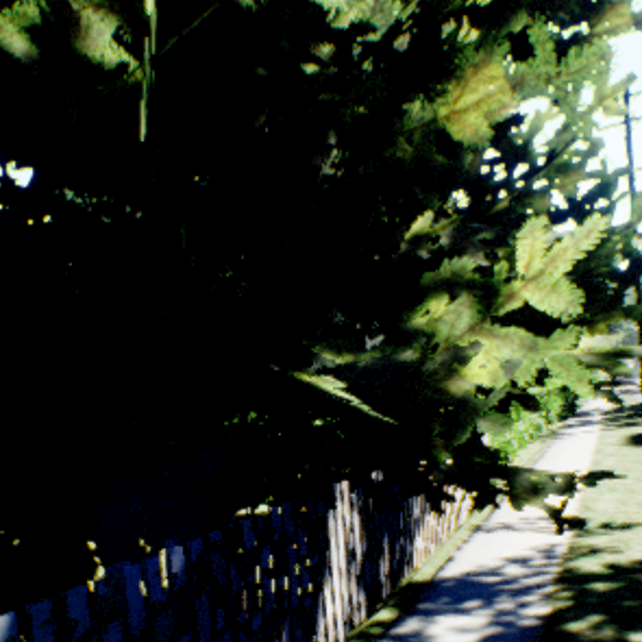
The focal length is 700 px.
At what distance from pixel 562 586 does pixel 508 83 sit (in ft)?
16.0

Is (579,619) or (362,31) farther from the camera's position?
(579,619)

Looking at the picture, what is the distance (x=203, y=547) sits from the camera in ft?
11.8

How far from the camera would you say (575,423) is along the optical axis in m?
28.9

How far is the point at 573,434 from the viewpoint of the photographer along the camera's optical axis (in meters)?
23.5

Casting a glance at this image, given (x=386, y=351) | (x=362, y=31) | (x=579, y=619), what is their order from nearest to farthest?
1. (x=362, y=31)
2. (x=386, y=351)
3. (x=579, y=619)

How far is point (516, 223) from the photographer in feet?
20.0

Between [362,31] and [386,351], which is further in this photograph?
[386,351]

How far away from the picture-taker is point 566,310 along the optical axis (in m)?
3.10

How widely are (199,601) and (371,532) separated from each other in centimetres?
291

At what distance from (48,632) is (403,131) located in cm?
255

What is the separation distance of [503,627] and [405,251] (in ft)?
9.85

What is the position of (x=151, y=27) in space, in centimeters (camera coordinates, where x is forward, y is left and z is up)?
(270, 63, 103)

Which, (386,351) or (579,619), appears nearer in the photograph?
(386,351)

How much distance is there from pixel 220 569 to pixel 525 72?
2809 mm

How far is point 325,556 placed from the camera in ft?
16.8

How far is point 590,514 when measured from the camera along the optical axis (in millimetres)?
9483

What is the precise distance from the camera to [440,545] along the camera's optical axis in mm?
8681

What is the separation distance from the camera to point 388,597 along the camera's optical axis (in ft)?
21.4

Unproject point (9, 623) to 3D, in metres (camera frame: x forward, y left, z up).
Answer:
(2.35, 1.16, -1.12)

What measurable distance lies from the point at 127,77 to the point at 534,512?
894 centimetres

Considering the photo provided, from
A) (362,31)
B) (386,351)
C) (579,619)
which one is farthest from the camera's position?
(579,619)

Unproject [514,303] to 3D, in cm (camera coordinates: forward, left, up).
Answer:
(331, -87, 5)
